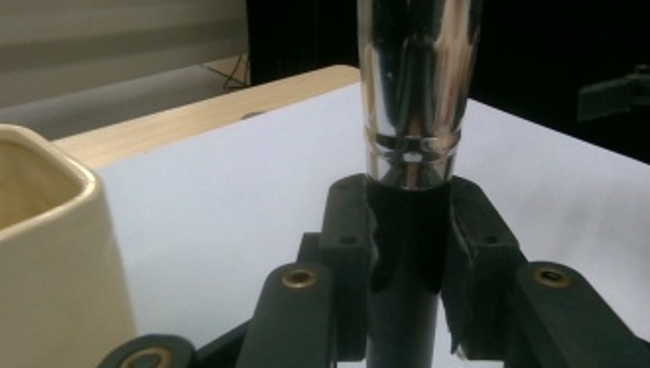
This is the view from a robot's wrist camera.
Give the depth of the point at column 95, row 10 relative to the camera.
About 1.339 meters

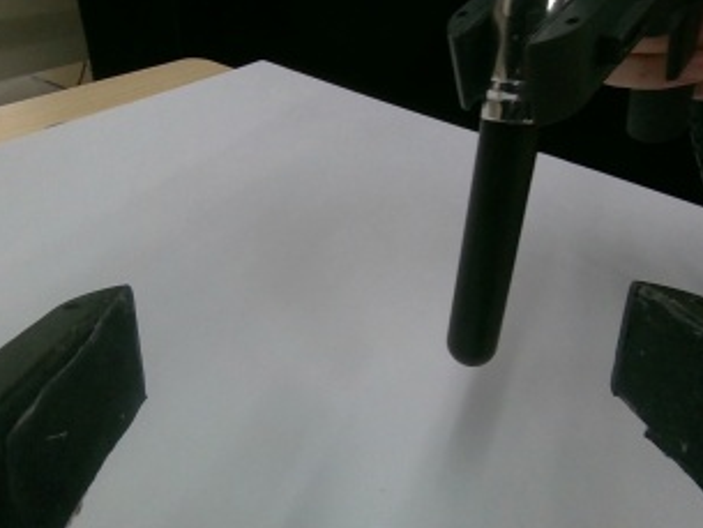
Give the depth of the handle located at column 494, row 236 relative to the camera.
About 0.145 meters

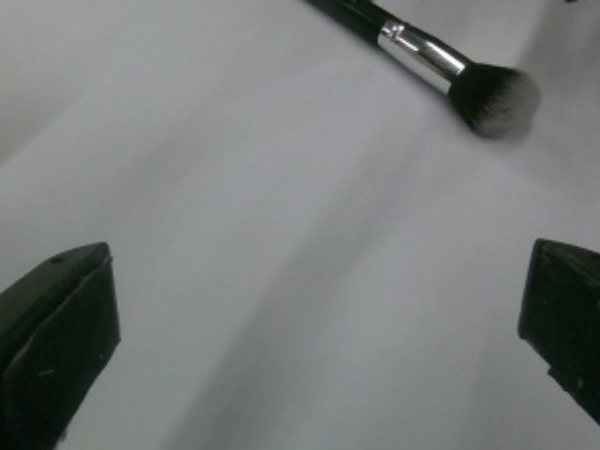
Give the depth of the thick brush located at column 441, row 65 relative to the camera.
About 0.226 meters

